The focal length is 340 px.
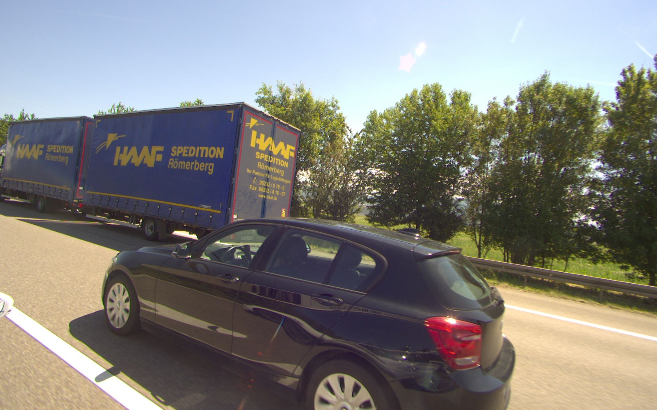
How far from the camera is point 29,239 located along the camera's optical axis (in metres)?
8.19

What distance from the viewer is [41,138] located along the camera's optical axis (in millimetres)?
14805

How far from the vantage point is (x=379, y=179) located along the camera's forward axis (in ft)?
60.9

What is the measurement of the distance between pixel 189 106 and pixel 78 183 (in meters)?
6.51

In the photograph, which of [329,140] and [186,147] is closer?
[186,147]

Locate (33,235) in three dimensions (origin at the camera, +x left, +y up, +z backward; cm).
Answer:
(775, -53, -883)

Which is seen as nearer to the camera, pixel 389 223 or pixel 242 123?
pixel 242 123

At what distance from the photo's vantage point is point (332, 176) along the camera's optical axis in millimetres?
20916

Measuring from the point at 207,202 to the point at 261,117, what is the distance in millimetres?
2640

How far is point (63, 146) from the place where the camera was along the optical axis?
13.7 meters

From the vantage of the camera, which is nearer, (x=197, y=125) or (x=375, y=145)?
(x=197, y=125)

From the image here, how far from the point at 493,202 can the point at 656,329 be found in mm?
9382

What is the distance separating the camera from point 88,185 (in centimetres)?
1252

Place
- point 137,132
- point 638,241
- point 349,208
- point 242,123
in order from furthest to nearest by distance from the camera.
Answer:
point 349,208, point 638,241, point 137,132, point 242,123

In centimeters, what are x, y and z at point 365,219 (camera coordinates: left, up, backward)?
(-208, -30, -1992)

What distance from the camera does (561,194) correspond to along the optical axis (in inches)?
547

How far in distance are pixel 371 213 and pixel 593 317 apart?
39.9 ft

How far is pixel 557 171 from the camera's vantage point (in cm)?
1499

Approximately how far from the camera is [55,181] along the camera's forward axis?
13.8m

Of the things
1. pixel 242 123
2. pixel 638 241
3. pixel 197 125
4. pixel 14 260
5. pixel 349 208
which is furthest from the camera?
pixel 349 208

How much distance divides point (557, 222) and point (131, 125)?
16.7 meters

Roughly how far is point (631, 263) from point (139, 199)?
1753 centimetres

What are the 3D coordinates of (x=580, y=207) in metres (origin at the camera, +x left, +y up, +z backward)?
(-10.09, 0.25, -13.59)
